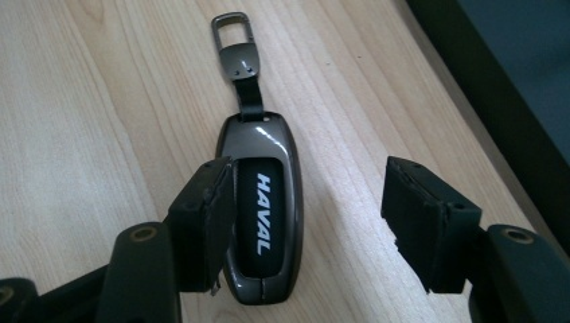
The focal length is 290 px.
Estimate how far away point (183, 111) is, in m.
0.157
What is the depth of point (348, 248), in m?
0.147
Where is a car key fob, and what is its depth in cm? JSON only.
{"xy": [256, 141], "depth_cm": 13.7}
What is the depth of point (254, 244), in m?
0.134
